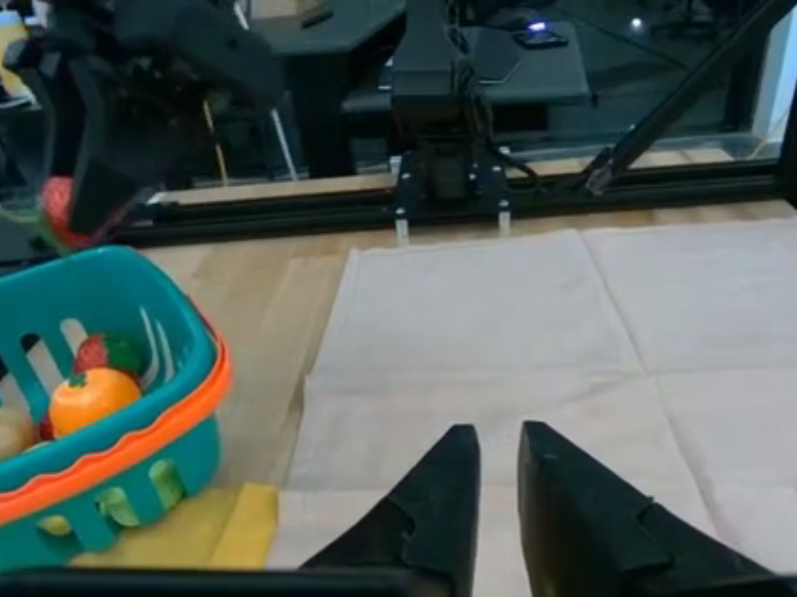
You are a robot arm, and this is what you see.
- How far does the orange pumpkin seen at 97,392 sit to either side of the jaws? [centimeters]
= left by 22.2
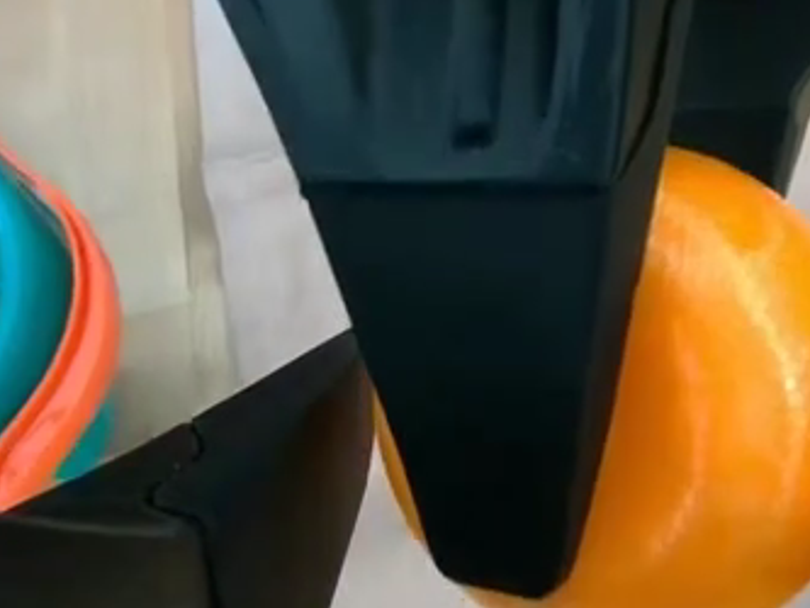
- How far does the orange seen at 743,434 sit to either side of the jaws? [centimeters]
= right by 1.0
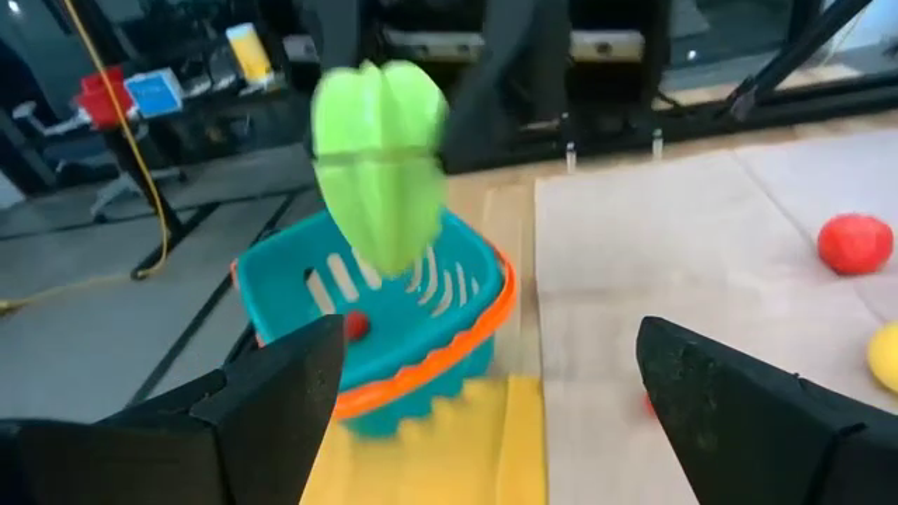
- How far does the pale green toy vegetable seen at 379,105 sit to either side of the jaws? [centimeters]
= left by 3.4
